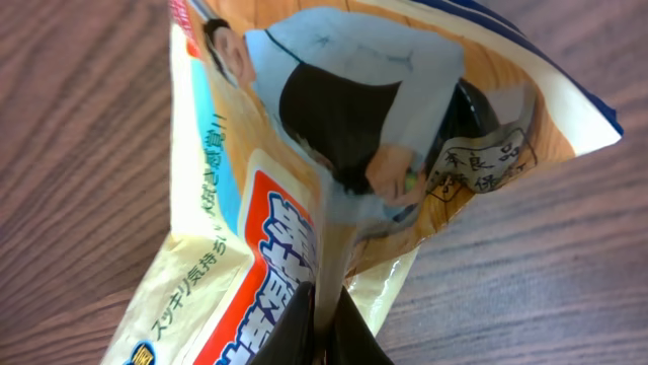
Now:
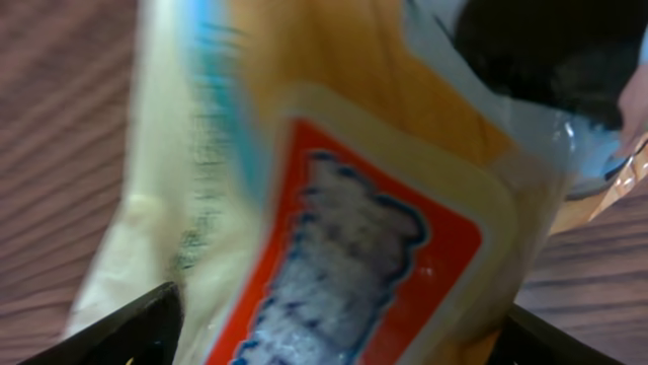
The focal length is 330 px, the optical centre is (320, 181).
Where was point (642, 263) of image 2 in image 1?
[547, 219]
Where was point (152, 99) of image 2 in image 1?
[170, 142]
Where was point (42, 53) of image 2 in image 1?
[94, 119]
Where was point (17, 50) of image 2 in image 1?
[78, 119]
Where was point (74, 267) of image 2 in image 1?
[130, 272]
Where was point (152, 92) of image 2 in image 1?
[169, 137]
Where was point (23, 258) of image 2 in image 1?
[95, 269]
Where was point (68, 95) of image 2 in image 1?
[113, 146]
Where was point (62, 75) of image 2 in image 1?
[108, 132]
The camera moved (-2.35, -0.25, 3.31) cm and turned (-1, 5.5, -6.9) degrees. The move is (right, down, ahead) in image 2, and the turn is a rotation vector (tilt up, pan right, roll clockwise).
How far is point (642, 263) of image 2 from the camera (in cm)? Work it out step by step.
Match in image 1: (547, 219)
Lens distortion: small
Corrected for the turn = (547, 219) rotated by (1, -5.5, 6.9) degrees = (497, 235)
Parallax in x = 497 - 642 = -145 px
Pixels from centre = 497 - 320 = 177 px
Depth = (focal length · move right - pixels from centre · move ahead) / parallax = (330 · (-2.35) - 177 · 3.31) / (-145) = (-775.5 - 585.87) / (-145) = -1361.37 / (-145) = 9.4 cm
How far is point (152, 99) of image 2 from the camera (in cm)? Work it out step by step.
Match in image 1: (170, 142)
Lens distortion: small
Corrected for the turn = (170, 142) rotated by (1, -5.5, 6.9) degrees = (136, 113)
Parallax in x = 136 - 152 = -16 px
Pixels from centre = 136 - 320 = -184 px
Depth = (focal length · move right - pixels from centre · move ahead) / parallax = (330 · (-2.35) - (-184) · 3.31) / (-16) = (-775.5 - (-609.04)) / (-16) = -166.46 / (-16) = 10.4 cm
